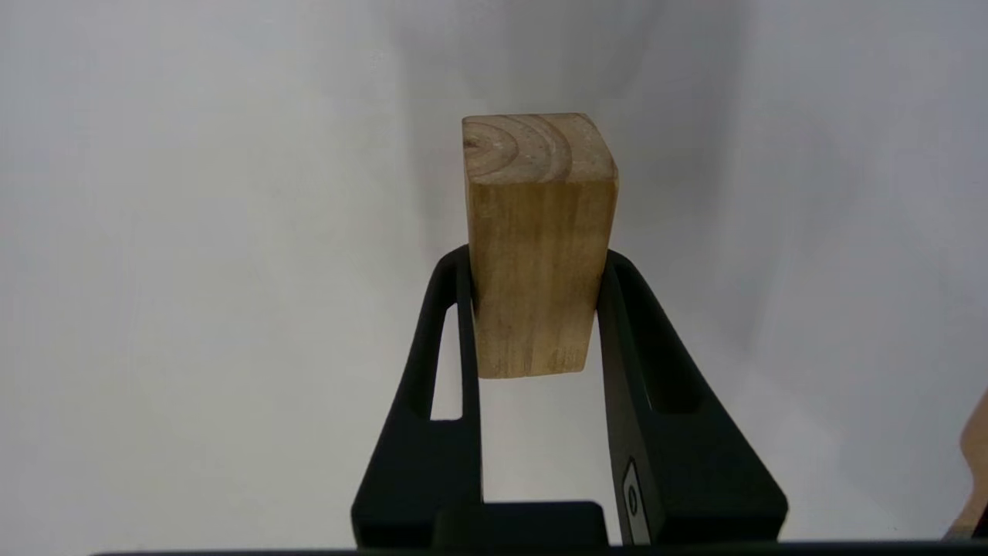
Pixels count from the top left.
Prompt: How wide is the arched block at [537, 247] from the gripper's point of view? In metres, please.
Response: about 0.029 m

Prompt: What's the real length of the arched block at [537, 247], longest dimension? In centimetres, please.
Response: about 6.3 cm

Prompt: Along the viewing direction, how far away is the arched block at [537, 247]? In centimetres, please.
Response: about 10.4 cm

